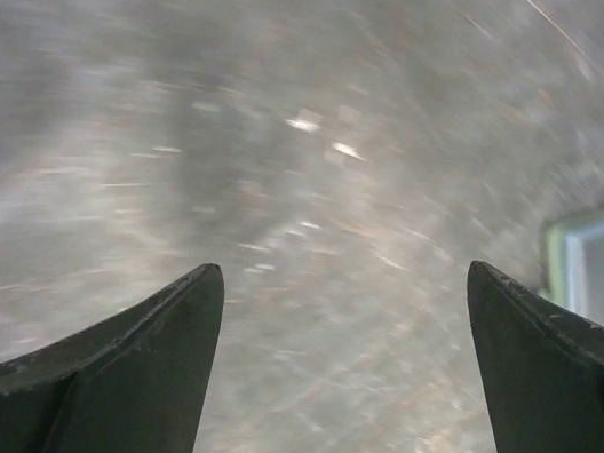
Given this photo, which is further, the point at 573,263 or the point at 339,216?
the point at 573,263

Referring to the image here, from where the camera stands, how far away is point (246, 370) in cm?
27.3

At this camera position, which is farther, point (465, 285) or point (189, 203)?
point (465, 285)

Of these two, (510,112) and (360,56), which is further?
(510,112)

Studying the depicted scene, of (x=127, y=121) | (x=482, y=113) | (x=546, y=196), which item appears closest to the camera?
(x=127, y=121)

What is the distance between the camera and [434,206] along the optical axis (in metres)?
0.27

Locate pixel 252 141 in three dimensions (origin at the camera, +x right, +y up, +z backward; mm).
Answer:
(-23, 40, -237)

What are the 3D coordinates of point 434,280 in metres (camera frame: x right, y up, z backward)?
(0.076, -0.031, -0.279)

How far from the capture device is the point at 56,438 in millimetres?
68

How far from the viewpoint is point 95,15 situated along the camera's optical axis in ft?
0.69

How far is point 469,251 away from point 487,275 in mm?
158

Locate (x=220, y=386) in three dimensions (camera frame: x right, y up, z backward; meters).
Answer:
(-0.043, -0.085, -0.272)

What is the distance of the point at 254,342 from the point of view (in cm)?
26.8

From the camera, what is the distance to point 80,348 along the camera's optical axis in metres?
0.09

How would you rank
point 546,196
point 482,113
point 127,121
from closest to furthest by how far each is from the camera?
point 127,121, point 482,113, point 546,196

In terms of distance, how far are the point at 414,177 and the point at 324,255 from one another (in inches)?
2.48

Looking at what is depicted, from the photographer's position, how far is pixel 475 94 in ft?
0.82

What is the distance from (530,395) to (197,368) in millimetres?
78

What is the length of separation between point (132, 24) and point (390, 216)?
0.15 meters

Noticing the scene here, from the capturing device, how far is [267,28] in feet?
0.73

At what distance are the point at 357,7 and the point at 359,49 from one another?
19mm

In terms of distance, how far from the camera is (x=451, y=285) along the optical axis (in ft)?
0.92

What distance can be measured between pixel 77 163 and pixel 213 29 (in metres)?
0.08
